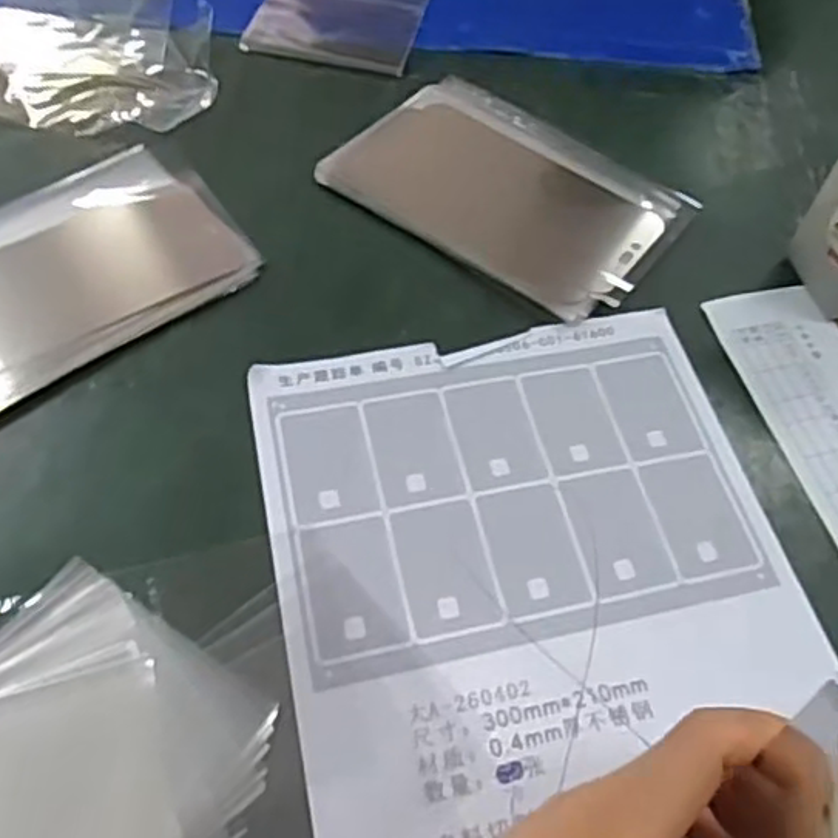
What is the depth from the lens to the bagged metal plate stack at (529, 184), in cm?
49.6
